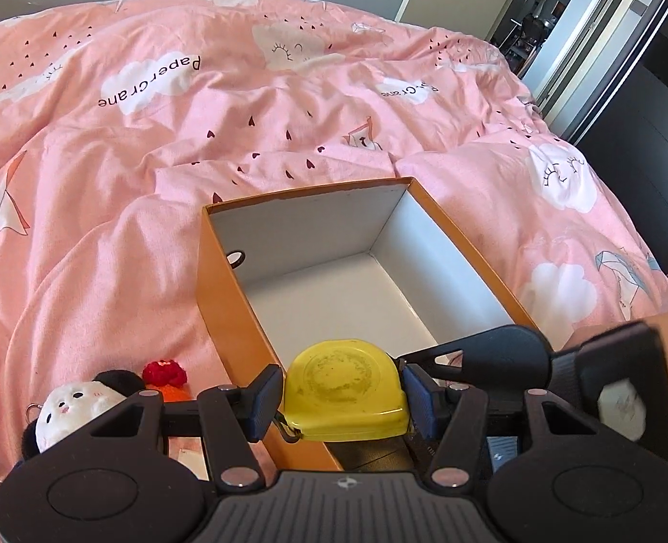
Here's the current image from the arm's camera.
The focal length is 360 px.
depth of point x=641, y=216
I need it in centimeters. Tell me briefly. The depth at point x=641, y=216 is 134.0 centimetres.
how far away is point x=380, y=228 from the camera in this shot
I need it in centimeters. Tell me briefly. Point x=380, y=228 lies at roughly 40.0 centimetres from the camera.
Give the 3D distance separating point x=195, y=326 and point x=465, y=419. I need it in centimeters. Tell me briefly. From point x=195, y=326 to point x=465, y=419 it is 26.9 centimetres.
